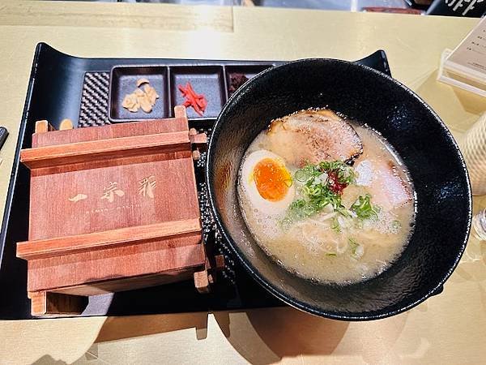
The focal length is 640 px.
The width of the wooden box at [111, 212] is 17.5 cm.
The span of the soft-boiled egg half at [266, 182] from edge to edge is 4.2 cm.
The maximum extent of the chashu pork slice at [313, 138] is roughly 8.1 cm.
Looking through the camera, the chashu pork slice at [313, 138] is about 55.7 cm away.
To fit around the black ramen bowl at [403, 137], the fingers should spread 22.1 cm.
